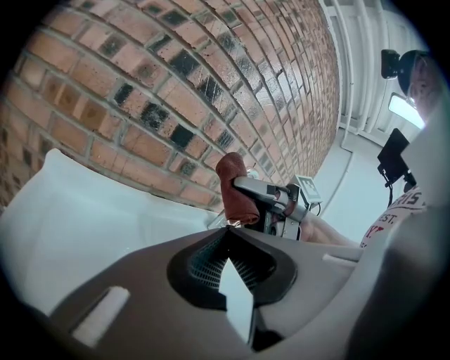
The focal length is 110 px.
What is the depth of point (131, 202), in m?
0.197
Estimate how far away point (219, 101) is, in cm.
21.5
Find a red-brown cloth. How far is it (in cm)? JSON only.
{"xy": [240, 208], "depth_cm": 16.8}
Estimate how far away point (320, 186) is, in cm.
118.9
